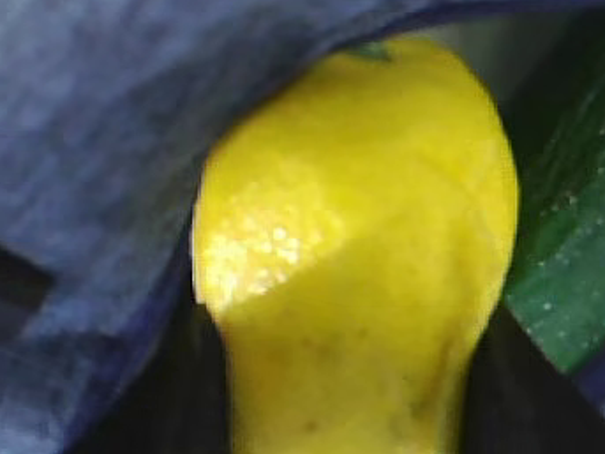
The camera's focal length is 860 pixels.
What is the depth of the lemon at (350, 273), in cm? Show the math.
Actual span ≈ 4.2 cm
Endpoints: (193, 273), (505, 273)
Span in pixels = 505 − 193 = 312 px
Distance from the camera = focal length × actual span ÷ span in pixels = 860 × 4.2 ÷ 312 = 11.6 cm
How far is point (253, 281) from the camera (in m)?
0.111
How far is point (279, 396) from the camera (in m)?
0.113
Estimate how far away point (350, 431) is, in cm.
11.3
